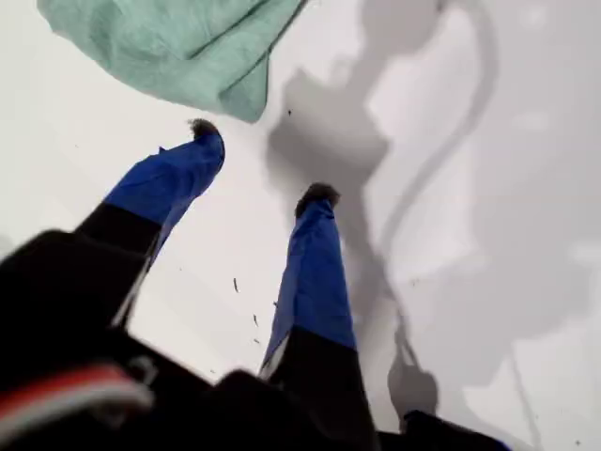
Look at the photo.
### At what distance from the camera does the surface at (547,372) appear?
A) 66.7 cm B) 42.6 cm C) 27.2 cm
C)

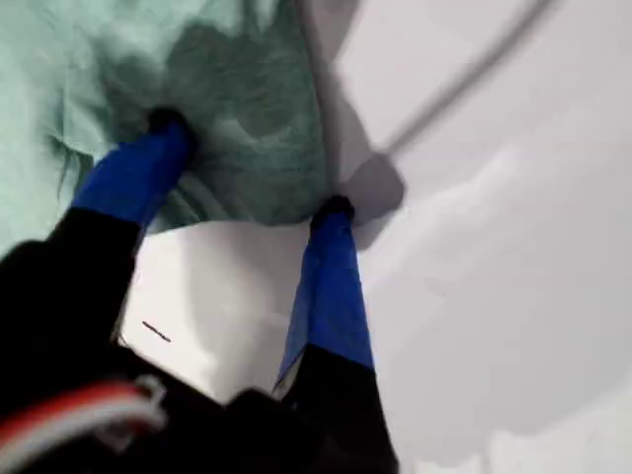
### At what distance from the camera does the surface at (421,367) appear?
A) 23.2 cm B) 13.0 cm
A)

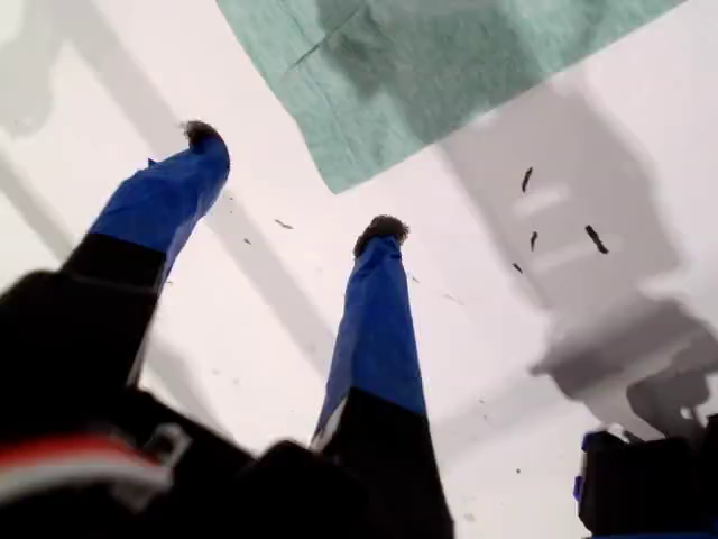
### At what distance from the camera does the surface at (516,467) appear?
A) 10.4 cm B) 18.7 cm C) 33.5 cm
C)

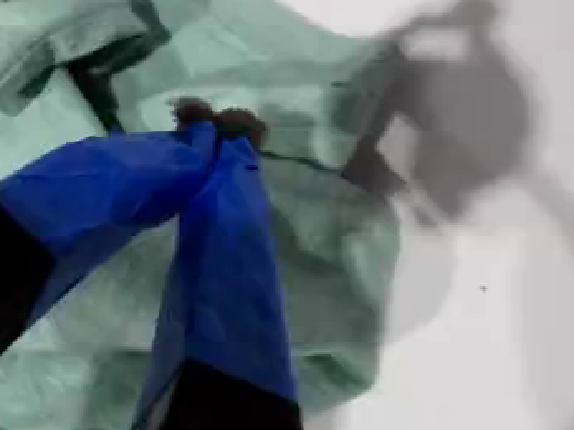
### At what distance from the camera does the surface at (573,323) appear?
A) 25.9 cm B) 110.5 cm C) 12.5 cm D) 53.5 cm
A)

